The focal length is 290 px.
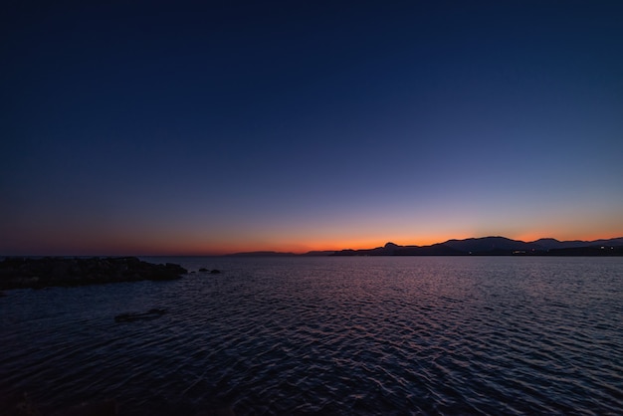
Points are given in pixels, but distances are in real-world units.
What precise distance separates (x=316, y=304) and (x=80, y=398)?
27824 millimetres

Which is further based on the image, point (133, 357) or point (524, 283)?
point (524, 283)

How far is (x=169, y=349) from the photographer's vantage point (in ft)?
63.9

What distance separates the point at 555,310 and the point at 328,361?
3034cm

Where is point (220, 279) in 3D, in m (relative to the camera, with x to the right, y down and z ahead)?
(-24.17, 18.89, 75.88)

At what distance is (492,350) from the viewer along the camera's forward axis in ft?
63.7

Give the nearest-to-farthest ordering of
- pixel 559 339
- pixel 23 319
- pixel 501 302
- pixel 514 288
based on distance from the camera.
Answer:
pixel 559 339 < pixel 23 319 < pixel 501 302 < pixel 514 288

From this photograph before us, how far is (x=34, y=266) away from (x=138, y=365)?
7880cm

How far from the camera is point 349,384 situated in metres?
14.5

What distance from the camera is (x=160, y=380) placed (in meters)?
14.8

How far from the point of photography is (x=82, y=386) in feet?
45.9

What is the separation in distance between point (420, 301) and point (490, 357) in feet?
72.9

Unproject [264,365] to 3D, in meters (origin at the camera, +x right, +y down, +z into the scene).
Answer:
(-2.80, 9.34, 16.92)

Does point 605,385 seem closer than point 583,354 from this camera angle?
Yes

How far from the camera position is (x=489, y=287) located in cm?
5400

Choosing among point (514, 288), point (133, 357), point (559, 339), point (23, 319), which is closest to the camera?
point (133, 357)

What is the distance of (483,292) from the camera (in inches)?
1868

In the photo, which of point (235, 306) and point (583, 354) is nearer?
point (583, 354)

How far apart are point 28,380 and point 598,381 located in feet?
95.5

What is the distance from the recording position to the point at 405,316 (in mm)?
29859

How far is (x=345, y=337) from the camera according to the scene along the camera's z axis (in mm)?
22609

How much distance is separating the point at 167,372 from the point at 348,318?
1801 centimetres

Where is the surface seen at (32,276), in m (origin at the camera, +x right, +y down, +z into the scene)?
(-55.64, 13.59, 56.97)
